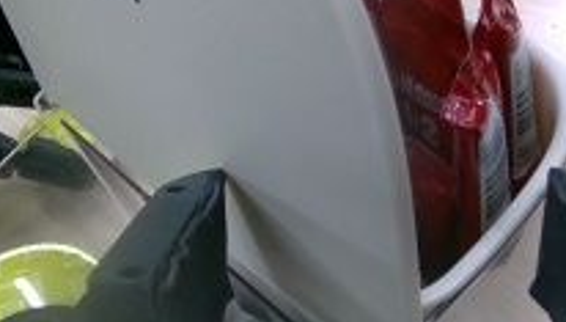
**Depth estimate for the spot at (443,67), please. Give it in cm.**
11.6 cm from the camera.

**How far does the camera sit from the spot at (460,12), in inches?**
4.6 in from the camera.

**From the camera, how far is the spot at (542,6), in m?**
Its depth is about 0.366 m.

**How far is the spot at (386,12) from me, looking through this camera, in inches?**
Its depth is about 5.0 in.

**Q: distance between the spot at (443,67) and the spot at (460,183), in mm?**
Around 27 mm.

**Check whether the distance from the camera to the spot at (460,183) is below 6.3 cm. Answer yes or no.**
No

